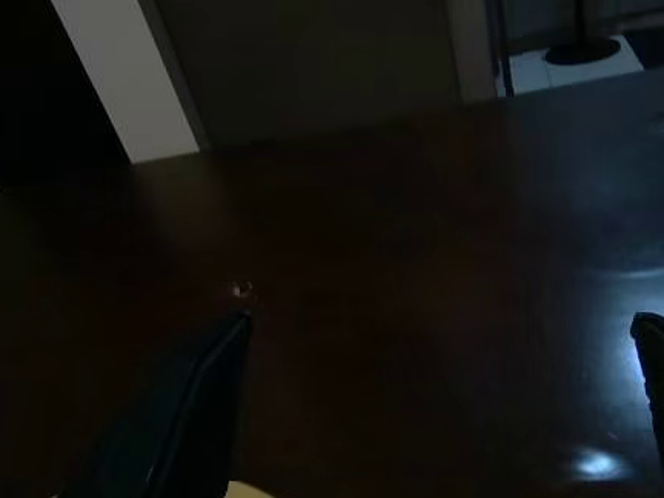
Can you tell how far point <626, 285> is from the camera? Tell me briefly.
Point <626, 285> sits 29.1 centimetres from the camera.

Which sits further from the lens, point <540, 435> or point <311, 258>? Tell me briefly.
Given point <311, 258> and point <540, 435>, the farther one from the lens is point <311, 258>.

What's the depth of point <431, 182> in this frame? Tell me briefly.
The range from the camera to point <431, 182> is 43.2 centimetres.

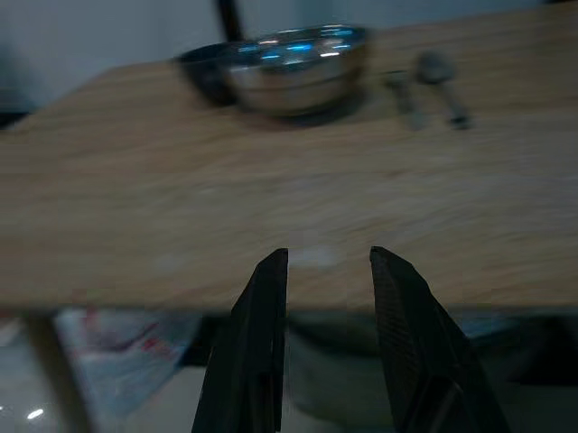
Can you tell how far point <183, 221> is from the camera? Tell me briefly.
Point <183, 221> sits 29.1 centimetres from the camera.

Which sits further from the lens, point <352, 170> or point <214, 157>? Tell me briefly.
Given point <214, 157> and point <352, 170>, the farther one from the lens is point <214, 157>.

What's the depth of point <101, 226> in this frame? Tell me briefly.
The range from the camera to point <101, 226> is 30.7 centimetres.

